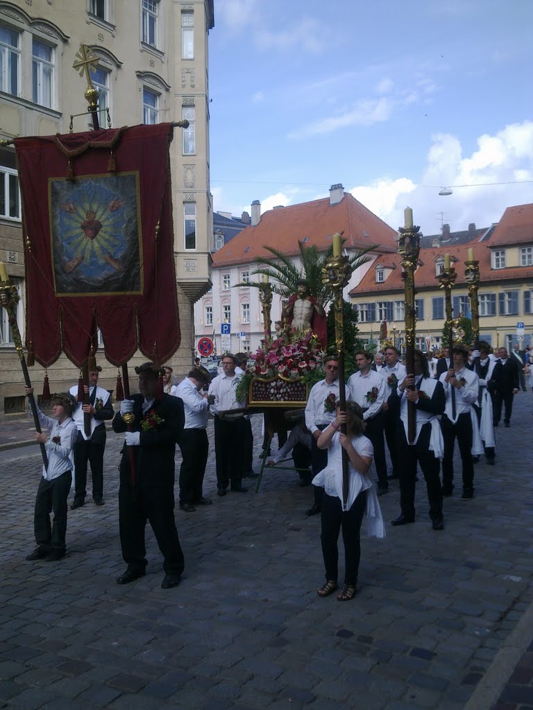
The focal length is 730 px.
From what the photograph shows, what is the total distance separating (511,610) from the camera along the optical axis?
548 cm

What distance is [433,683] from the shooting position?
14.1 feet

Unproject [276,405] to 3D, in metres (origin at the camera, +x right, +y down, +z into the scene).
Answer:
(0.13, 0.67, 9.77)

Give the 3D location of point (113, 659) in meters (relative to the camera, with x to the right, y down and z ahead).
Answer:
(-0.98, 1.96, 4.71)

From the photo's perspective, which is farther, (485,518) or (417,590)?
(485,518)

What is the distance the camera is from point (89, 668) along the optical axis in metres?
4.58

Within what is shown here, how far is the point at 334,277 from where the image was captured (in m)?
6.82

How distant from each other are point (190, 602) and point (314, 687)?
1.79m

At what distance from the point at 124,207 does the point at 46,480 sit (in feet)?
9.29

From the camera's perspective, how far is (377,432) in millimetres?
10039

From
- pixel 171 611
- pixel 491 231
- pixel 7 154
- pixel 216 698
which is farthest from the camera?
pixel 491 231

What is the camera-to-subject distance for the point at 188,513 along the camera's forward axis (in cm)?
914

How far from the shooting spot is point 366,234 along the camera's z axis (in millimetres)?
70000

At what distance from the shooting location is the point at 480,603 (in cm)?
563

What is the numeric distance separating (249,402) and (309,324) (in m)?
1.53

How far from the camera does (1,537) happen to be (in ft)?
26.7

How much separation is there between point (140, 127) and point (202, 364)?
126ft

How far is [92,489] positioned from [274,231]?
225 feet

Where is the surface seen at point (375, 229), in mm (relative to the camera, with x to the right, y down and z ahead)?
(10705, -12416, 72250)

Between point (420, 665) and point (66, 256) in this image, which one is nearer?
point (420, 665)

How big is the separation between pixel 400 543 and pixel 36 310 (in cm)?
442

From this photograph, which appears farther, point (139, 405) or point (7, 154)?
point (7, 154)

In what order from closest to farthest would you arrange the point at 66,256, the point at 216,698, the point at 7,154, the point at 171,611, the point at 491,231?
the point at 216,698
the point at 171,611
the point at 66,256
the point at 7,154
the point at 491,231
